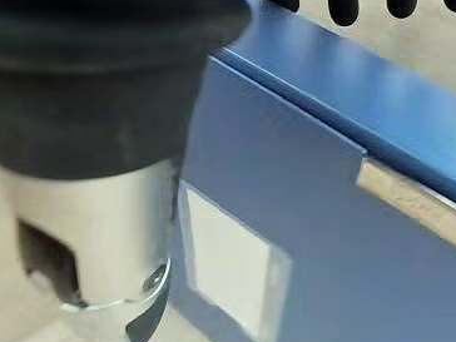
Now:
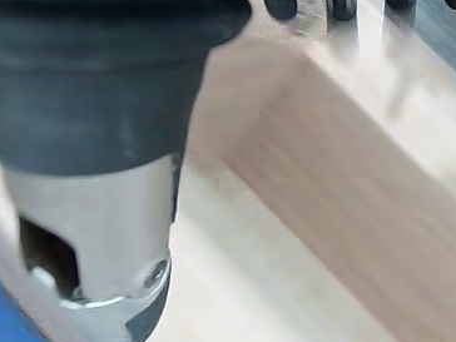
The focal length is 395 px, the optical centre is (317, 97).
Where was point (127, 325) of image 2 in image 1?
on the gripper
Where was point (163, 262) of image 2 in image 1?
on the gripper
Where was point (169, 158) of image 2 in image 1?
on the gripper
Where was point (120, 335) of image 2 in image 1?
on the gripper
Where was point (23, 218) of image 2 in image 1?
on the gripper
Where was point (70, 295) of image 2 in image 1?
on the gripper
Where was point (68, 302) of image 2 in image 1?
on the gripper
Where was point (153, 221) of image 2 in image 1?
on the gripper
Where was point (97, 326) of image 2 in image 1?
on the gripper
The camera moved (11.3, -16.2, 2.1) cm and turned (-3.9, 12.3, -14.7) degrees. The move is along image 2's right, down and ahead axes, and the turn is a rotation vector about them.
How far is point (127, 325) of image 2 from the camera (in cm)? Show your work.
Same point in image 1: it moves with the camera, so can't triangulate
Depth by eye ≈ 8.0 cm
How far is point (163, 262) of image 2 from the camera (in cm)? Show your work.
Same point in image 1: it moves with the camera, so can't triangulate
Depth by eye ≈ 7.8 cm
